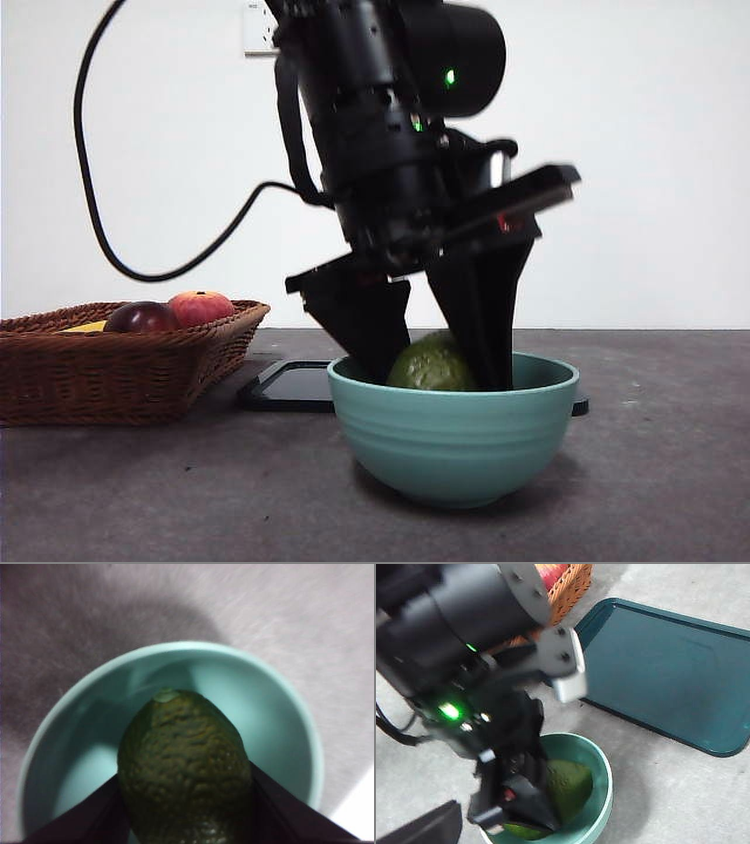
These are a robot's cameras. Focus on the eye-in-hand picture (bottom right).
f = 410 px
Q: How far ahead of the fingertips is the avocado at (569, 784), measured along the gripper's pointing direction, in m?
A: Approx. 0.192 m.
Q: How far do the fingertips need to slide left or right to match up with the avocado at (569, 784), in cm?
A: Maybe 3.6 cm left.
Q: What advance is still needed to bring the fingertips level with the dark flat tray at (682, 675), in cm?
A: 34.0 cm along the approach axis.
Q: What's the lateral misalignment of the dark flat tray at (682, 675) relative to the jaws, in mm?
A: Probably 79 mm right.
